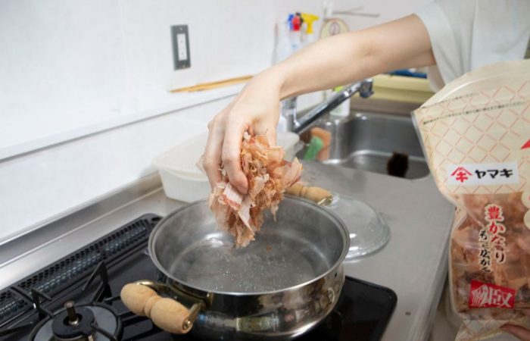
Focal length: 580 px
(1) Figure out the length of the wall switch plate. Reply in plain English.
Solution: The real-world length of the wall switch plate comes to approximately 0.4 ft.
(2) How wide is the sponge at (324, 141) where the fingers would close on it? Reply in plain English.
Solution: The sponge at (324, 141) is roughly 0.2 ft across.
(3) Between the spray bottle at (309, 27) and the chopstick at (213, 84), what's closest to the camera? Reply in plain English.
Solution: Depth-wise, of the spray bottle at (309, 27) and the chopstick at (213, 84), the nearer is the chopstick.
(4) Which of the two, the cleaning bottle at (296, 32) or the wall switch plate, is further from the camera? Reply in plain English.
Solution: Ranking the cleaning bottle at (296, 32) and the wall switch plate by depth, the farther comes out as the cleaning bottle.
